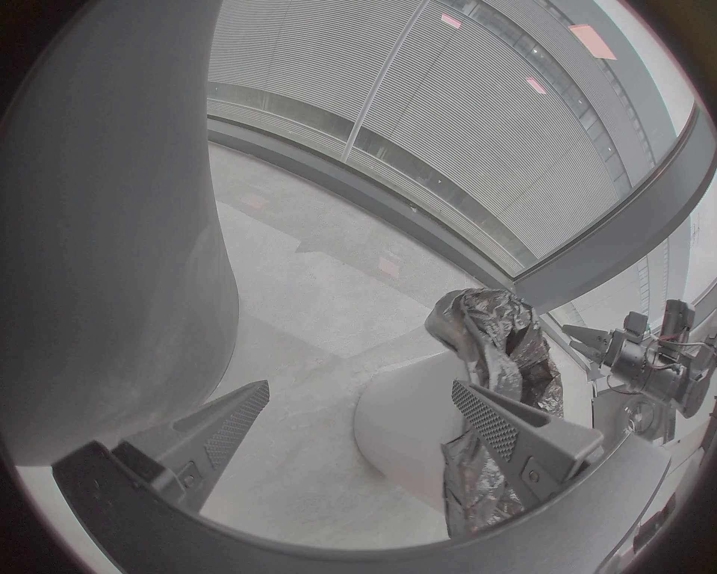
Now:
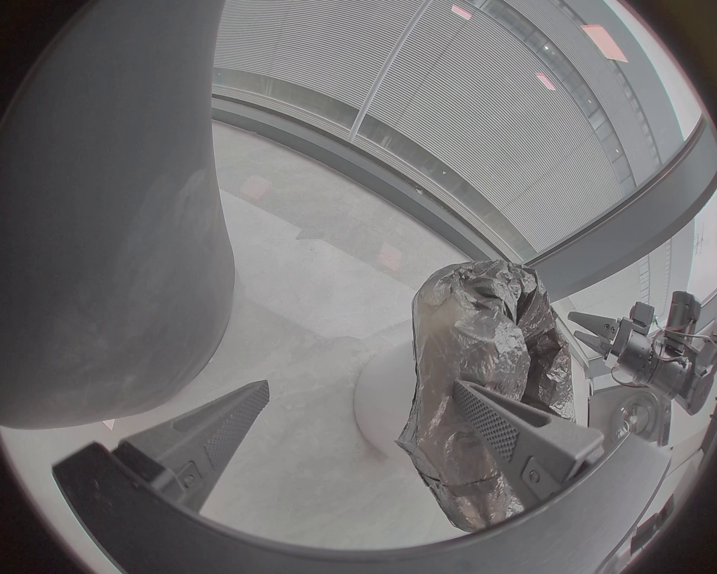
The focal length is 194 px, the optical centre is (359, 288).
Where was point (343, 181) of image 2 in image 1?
[339, 202]
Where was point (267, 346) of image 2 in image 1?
[271, 369]
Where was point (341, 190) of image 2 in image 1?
[337, 211]
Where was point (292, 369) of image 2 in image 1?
[295, 391]
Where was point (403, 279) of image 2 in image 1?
[400, 298]
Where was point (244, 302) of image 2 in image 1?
[247, 328]
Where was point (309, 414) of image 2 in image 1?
[312, 433]
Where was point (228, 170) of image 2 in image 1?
[227, 195]
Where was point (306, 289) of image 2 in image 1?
[307, 313]
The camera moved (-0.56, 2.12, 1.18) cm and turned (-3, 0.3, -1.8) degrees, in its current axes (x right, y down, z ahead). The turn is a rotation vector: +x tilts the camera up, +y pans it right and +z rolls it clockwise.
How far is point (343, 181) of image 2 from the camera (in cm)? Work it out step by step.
Match in image 1: (339, 202)
Lens distortion: too large to triangulate
Depth by eye ≈ 45.2 cm
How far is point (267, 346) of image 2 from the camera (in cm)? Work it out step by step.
Match in image 1: (271, 369)
Lens distortion: too large to triangulate
Depth by eye ≈ 26.4 cm
